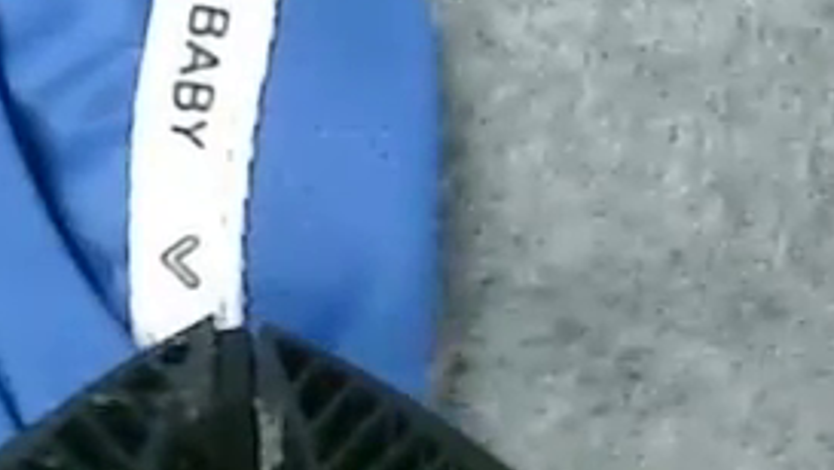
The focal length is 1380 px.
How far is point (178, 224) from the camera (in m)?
0.134
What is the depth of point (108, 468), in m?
0.110
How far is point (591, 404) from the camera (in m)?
0.148
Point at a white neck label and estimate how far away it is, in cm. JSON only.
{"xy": [203, 120], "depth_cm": 13.3}
